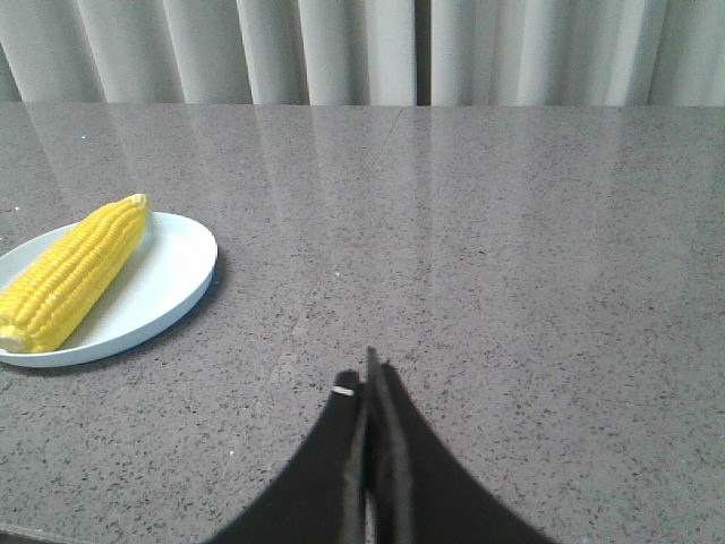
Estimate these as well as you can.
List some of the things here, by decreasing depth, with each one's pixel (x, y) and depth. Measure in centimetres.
- light blue plate: [171, 266]; 45.6 cm
- yellow corn cob: [40, 309]; 36.0 cm

